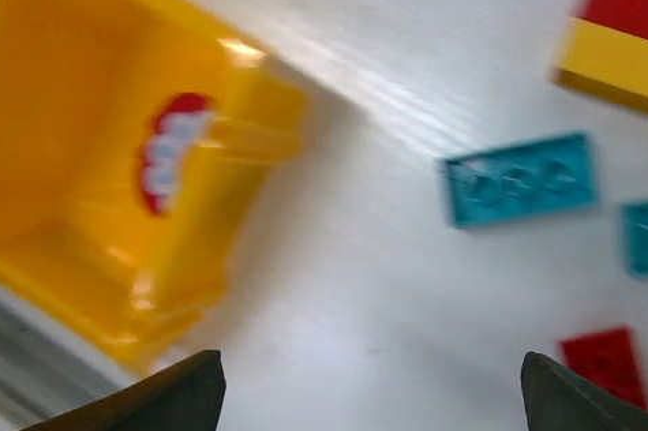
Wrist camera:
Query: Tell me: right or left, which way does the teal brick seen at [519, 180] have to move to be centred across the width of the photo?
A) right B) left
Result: B
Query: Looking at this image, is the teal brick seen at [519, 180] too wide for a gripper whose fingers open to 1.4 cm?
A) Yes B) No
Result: A
